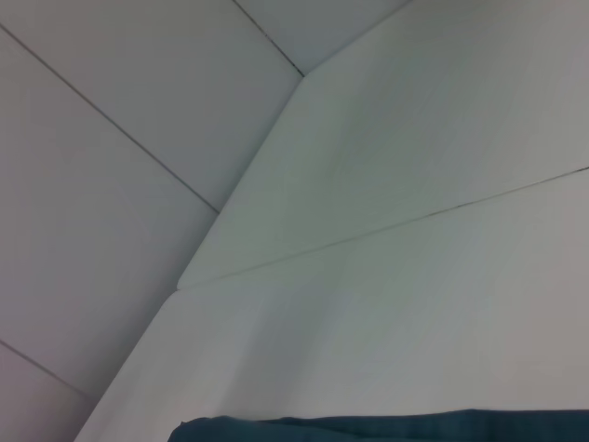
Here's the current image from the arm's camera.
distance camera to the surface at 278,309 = 61.4 cm.
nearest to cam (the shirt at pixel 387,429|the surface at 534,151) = The shirt at pixel 387,429.
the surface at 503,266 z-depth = 39.8 cm.
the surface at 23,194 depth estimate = 89.7 cm.
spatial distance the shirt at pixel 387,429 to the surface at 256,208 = 55.9 cm.
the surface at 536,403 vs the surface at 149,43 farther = The surface at 149,43.
